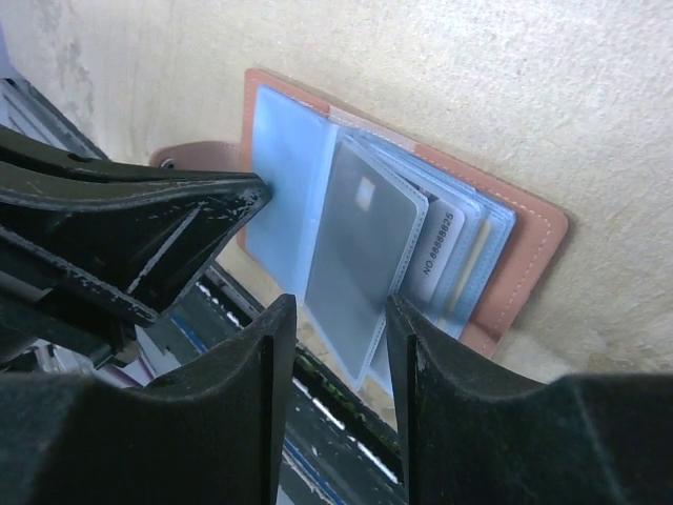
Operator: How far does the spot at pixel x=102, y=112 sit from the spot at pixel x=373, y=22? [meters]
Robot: 0.294 m
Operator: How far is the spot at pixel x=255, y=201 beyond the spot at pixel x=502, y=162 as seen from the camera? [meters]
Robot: 0.070 m
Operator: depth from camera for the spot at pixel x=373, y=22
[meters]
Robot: 0.148 m
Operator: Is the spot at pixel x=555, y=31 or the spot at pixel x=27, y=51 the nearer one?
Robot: The spot at pixel x=555, y=31
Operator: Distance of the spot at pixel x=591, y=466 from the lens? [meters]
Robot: 0.032 m
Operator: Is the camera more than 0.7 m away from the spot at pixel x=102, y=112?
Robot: No
